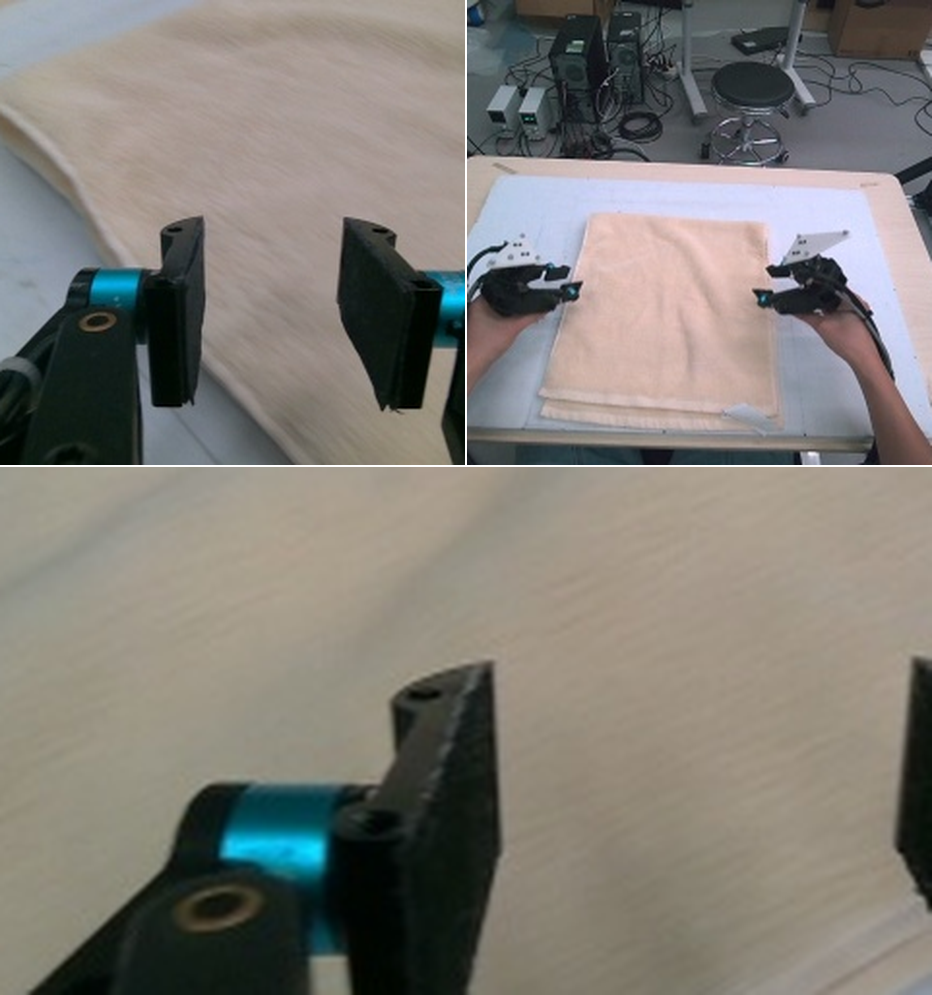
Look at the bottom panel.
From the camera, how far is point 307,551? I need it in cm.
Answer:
I'd estimate 20.7 cm.
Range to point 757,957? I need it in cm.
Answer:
The camera is 15.6 cm from point 757,957.
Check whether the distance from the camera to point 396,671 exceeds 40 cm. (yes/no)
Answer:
No
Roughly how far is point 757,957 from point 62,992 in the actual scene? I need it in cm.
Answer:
About 11.7 cm apart.
